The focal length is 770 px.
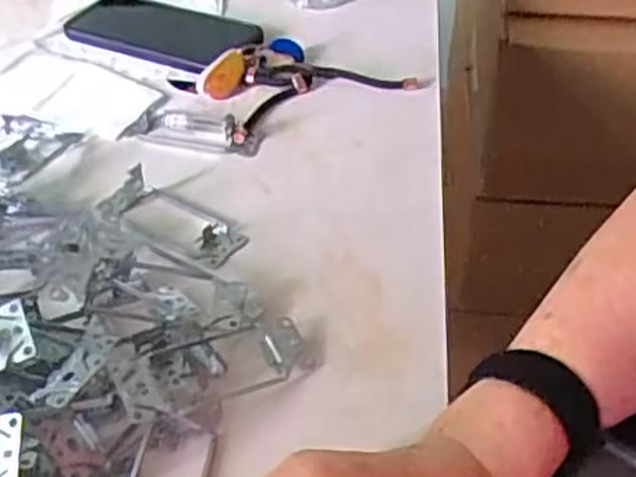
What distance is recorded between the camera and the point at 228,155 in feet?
1.824

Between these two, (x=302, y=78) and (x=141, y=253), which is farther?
(x=302, y=78)

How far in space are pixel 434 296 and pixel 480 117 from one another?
0.507 meters

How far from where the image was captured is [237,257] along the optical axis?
47.6 cm

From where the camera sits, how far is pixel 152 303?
0.435 metres

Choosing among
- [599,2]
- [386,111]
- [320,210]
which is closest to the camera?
[320,210]

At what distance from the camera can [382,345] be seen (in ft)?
1.393

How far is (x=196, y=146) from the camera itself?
56.2cm

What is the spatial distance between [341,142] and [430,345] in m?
0.195

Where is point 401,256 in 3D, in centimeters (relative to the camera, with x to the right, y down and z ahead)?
(5.1, 1.2, 47.4)

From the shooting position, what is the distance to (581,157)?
0.919 m

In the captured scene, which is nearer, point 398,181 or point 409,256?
point 409,256

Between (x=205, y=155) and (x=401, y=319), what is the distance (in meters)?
0.203

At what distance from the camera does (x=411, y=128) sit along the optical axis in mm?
583

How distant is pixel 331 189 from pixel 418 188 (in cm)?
5.7

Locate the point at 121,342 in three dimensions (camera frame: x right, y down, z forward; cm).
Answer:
(-10.4, 5.6, 40.6)

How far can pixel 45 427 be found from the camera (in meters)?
0.355

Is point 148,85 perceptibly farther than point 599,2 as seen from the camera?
No

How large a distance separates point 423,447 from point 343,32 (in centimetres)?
48.1

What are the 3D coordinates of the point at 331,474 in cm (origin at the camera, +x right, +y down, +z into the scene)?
(0.5, 8.8, 28.0)

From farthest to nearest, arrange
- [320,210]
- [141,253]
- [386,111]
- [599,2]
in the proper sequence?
1. [599,2]
2. [386,111]
3. [320,210]
4. [141,253]

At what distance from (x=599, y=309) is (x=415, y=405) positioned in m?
0.106

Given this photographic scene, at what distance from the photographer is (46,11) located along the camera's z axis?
0.732m
